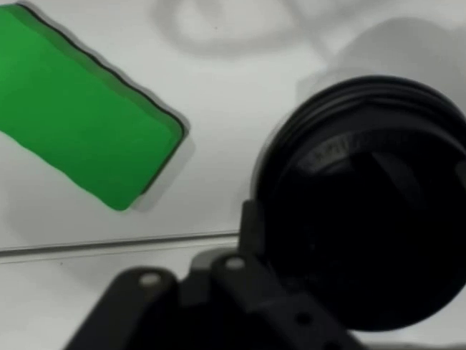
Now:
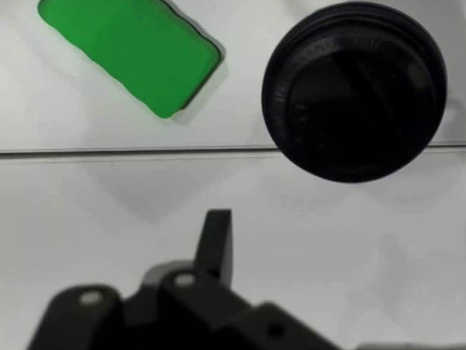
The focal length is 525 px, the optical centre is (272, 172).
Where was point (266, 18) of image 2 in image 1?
[236, 82]
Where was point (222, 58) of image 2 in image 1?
[186, 132]
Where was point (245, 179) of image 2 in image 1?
hidden
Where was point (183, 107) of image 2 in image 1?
[142, 193]
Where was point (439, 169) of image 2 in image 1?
hidden
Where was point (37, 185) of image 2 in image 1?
out of view
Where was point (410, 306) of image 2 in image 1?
out of view
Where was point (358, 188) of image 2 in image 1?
hidden
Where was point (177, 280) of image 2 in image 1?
on the gripper
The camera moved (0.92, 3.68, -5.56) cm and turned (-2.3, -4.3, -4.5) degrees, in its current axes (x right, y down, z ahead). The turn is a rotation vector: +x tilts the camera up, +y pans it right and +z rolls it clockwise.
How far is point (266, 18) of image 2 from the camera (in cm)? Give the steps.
Same point in image 1: (236, 82)
Lens distortion: small
With the camera's turn undone = (236, 82) rotated by (2.3, 4.3, 4.5) degrees = (283, 59)
Shift in y = 59 − 18 = 41 px
Pixels from centre = 59 − 172 = -113 px
Depth = (focal length × move down − pixels from centre × move ahead) / shift = (525 × 3.68 − (-113) × (-5.56)) / 41 = (1932 − 628.28) / 41 = 1303.72 / 41 = 31.8 cm
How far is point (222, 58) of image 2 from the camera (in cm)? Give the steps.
Same point in image 1: (186, 132)
Lens distortion: small
With the camera's turn undone = (186, 132) rotated by (2.3, 4.3, 4.5) degrees = (230, 106)
Shift in y = 106 − 58 = 48 px
Pixels from centre = 106 − 172 = -66 px
Depth = (focal length × move down − pixels from centre × move ahead) / shift = (525 × 3.68 − (-66) × (-5.56)) / 48 = (1932 − 366.96) / 48 = 1565.04 / 48 = 32.6 cm
